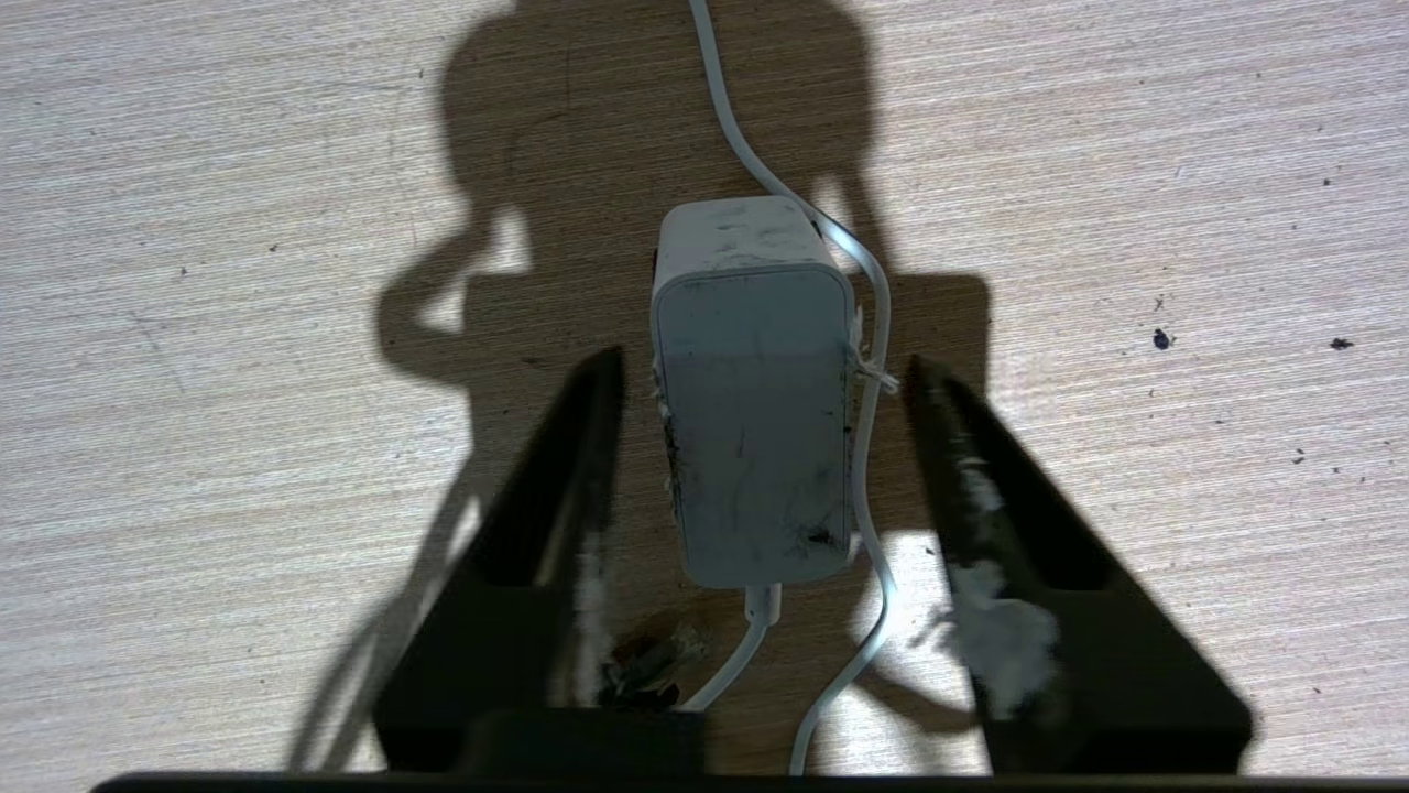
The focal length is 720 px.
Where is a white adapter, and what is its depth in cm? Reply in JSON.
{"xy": [751, 295], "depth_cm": 10.7}
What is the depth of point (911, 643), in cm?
17.5
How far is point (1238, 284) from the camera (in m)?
0.160
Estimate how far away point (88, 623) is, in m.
0.170
